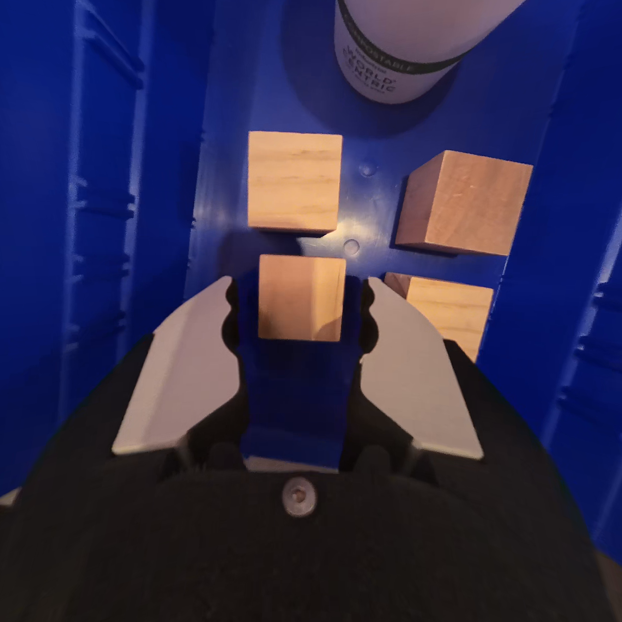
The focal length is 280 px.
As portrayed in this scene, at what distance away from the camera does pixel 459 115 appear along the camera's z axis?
0.151 m

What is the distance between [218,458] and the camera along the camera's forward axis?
0.058 metres

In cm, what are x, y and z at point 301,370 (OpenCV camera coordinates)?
(-0.6, 3.6, 17.6)

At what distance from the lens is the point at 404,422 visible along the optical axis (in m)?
0.067

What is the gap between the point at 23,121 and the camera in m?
0.065

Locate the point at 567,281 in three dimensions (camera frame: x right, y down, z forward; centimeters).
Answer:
(11.8, -1.4, 13.5)

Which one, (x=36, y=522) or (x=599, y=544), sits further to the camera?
(x=599, y=544)

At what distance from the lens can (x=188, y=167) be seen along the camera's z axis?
0.454 feet

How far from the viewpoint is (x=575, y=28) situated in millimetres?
145

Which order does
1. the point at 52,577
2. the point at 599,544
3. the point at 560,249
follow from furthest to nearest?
the point at 560,249
the point at 599,544
the point at 52,577

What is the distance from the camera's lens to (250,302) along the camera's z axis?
6.55 inches

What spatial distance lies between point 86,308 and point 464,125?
197 mm

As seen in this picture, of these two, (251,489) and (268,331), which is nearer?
(251,489)

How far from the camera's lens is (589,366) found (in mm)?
124

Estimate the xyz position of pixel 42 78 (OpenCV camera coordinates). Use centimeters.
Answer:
(-6.8, -5.9, 6.7)

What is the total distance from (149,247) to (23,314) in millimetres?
55

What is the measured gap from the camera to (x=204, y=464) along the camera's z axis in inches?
2.70

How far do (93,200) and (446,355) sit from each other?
12.2cm

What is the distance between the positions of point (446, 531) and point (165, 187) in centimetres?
14.7

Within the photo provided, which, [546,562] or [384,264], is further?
[384,264]

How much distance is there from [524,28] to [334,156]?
131mm

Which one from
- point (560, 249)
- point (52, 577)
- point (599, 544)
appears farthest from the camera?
point (560, 249)

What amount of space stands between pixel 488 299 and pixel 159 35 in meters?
0.171
